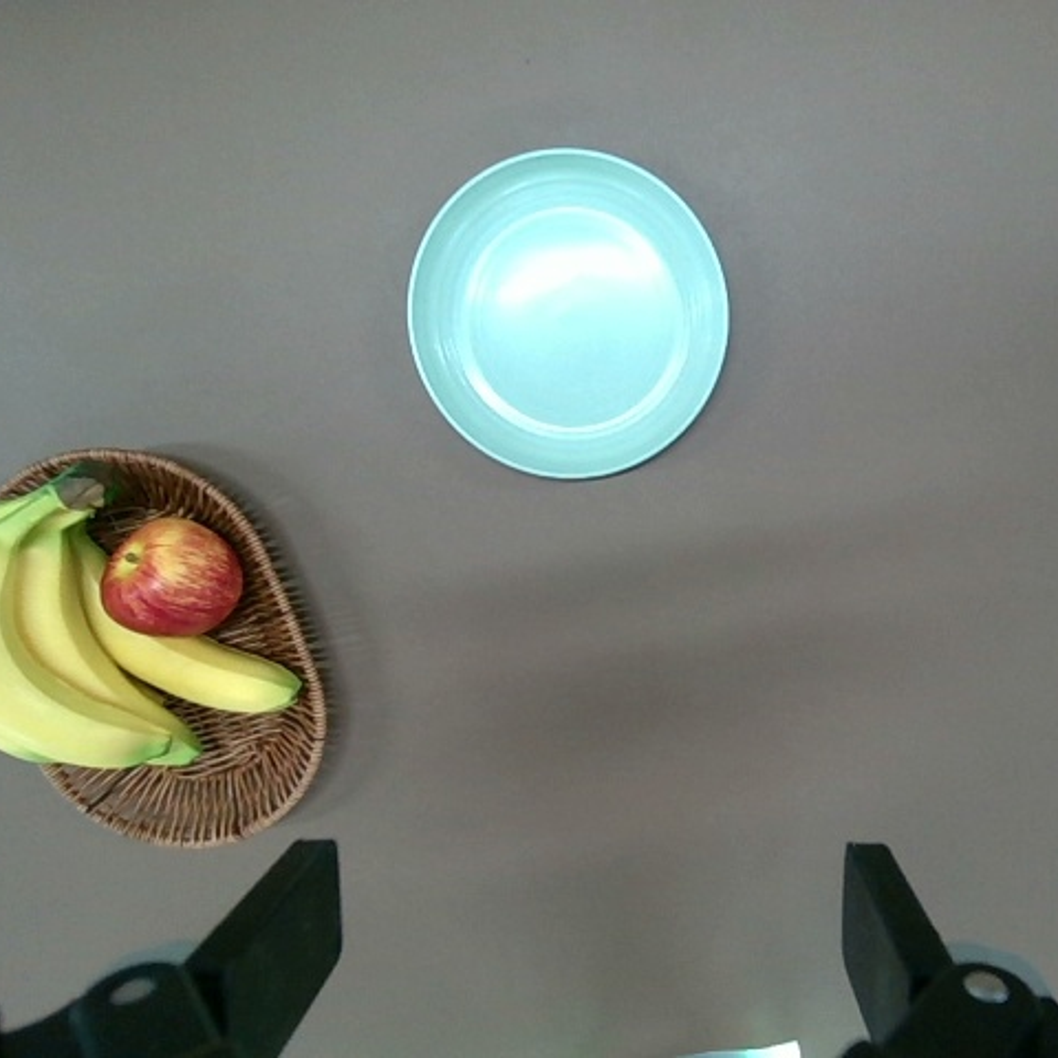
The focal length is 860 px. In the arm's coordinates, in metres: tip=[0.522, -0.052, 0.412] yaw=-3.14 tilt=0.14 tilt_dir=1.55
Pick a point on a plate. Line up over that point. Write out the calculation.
Plate: at (565, 292)
Where the gripper would land: (634, 491)
Error right in the picture ≈ -0.042 m
Error up in the picture ≈ 0.128 m
Picture right, in the arm's axes = (cos(yaw), sin(yaw)) = (cos(-3.14), sin(-3.14)) = (-1.000, -0.002)
Picture up, in the arm's axes = (-sin(yaw), cos(yaw)) = (0.002, -1.000)
Move = error right × picture right + error up × picture up = -0.042 × (-1.000, -0.002) + 0.128 × (0.002, -1.000) = (0.042, -0.128) m
Target = tip + move = (0.522, -0.052) + (0.042, -0.128) = (0.564, -0.180) m
Distance to move = √(0.042² + (-0.128)²) = 0.135 m
Already lined up (within 0.02 m)? 0.135 ≥ 0.02, so no
